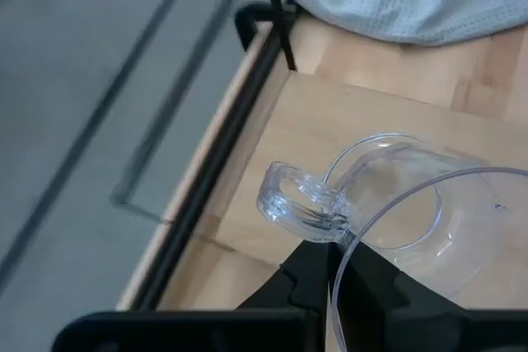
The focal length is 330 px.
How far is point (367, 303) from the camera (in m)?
0.067
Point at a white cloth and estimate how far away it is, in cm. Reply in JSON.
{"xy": [421, 21], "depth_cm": 37.6}
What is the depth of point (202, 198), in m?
0.358
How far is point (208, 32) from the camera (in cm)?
163.4
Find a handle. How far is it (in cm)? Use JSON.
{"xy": [320, 226], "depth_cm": 10.5}
